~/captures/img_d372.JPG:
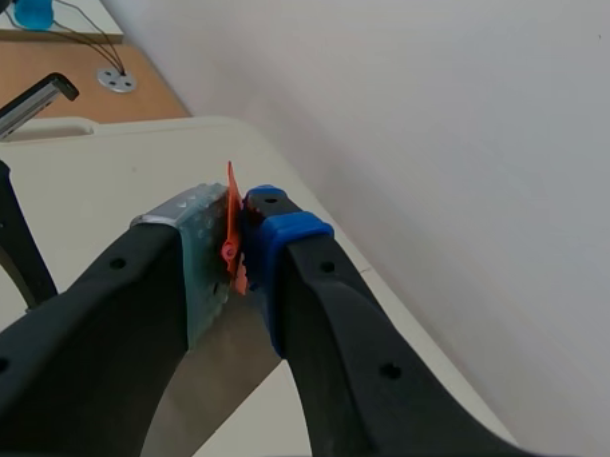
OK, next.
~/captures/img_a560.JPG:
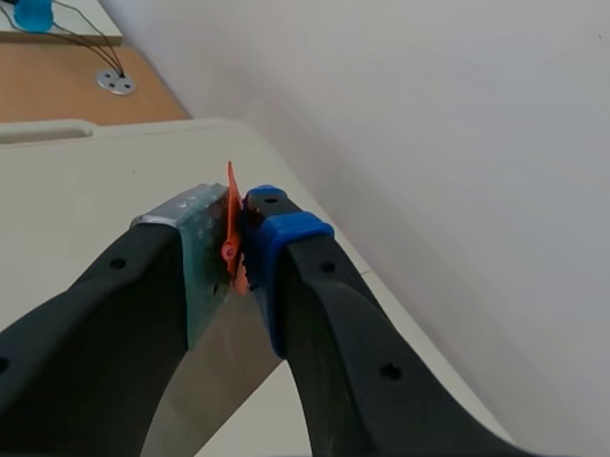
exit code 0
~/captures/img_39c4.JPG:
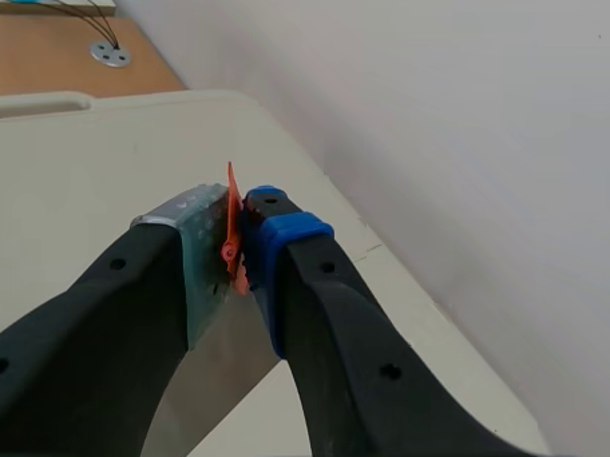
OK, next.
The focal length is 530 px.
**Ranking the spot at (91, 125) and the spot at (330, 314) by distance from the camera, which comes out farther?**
the spot at (91, 125)

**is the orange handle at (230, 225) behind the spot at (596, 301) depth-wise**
no

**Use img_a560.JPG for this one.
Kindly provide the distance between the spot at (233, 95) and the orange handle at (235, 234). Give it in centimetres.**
82.5 centimeters

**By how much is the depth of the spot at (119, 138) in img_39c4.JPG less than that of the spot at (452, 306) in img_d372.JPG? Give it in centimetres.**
20.2 centimeters

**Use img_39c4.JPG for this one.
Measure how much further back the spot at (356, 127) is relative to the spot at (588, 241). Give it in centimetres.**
16.7 centimeters

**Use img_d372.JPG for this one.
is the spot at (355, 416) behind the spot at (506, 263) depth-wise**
no

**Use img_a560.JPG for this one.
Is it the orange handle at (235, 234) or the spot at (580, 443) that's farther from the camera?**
the spot at (580, 443)

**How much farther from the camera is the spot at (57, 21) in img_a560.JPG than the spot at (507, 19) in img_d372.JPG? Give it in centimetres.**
43.0 centimeters

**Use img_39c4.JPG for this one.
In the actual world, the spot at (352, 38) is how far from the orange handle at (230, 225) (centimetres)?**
63.3 centimeters

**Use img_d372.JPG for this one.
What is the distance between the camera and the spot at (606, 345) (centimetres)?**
58.0 centimeters

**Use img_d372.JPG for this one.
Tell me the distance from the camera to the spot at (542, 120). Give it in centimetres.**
57.2 centimeters

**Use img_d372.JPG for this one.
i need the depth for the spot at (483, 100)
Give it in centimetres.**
61.0 centimeters

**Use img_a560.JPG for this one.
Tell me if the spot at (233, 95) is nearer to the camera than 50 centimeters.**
no

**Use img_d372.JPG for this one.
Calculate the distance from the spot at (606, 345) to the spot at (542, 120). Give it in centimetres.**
25.3 centimeters

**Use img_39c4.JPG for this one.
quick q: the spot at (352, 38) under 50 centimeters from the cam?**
no

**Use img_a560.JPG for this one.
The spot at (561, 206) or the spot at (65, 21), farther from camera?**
the spot at (65, 21)

